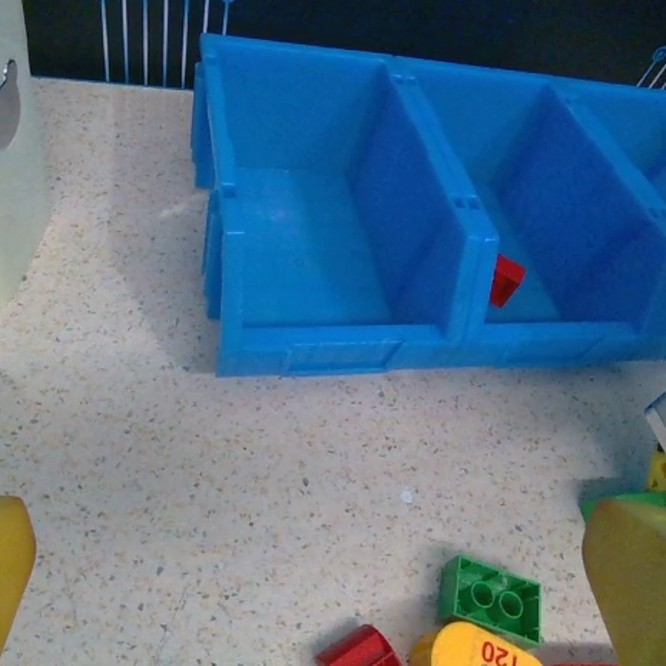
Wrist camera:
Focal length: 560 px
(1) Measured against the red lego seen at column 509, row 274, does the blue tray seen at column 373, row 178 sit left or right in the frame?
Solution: left
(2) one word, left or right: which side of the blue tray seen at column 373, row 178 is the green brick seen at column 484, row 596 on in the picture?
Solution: right
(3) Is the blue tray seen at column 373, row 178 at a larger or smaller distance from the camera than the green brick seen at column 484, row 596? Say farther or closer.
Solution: farther
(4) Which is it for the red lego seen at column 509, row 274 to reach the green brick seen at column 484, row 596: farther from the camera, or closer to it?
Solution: closer
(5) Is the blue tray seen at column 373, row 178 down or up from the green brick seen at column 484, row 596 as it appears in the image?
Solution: up
